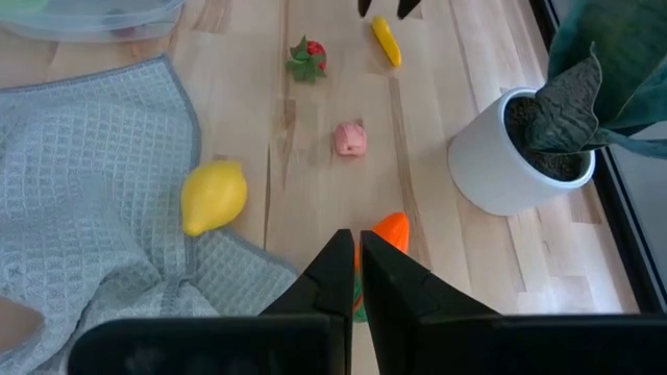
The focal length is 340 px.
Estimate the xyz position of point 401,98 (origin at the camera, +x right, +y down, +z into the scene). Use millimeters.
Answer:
(71, -91, 350)

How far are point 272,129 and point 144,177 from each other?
0.108 meters

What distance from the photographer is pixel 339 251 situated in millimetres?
88

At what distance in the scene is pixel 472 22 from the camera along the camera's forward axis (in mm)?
432

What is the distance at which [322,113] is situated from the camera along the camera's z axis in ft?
1.041

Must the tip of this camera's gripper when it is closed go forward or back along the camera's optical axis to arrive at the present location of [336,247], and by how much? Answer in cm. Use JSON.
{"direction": "back", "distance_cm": 1.8}

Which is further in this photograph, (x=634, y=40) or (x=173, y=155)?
(x=173, y=155)

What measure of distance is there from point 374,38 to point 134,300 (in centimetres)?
33.4

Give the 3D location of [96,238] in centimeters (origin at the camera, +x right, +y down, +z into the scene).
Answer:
(-12.7, 2.8, 18.2)

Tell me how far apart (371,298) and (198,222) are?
16.1cm

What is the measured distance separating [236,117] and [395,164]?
14.8 cm

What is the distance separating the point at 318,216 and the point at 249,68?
0.154 m

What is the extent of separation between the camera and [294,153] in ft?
0.963

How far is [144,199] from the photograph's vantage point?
0.763ft

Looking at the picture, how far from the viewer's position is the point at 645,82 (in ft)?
0.584

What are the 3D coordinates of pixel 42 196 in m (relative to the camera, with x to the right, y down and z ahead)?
(-0.168, 0.006, 0.196)

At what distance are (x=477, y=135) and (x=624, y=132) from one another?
0.342 ft

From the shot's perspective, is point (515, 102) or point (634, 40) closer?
point (634, 40)

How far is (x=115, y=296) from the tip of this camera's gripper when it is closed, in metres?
0.144

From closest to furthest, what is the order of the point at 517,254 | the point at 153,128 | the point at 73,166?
the point at 73,166 → the point at 153,128 → the point at 517,254

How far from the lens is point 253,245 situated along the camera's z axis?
0.830 ft

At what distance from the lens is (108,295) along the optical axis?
6.79 inches

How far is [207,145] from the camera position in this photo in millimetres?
276

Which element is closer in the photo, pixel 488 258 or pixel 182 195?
pixel 182 195

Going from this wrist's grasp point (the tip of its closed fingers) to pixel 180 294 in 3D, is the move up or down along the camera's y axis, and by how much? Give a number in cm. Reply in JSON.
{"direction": "down", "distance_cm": 4.2}

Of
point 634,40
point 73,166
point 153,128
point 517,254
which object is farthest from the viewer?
point 517,254

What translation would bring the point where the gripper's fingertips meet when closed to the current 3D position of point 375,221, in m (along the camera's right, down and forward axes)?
(0.026, 0.011, 0.179)
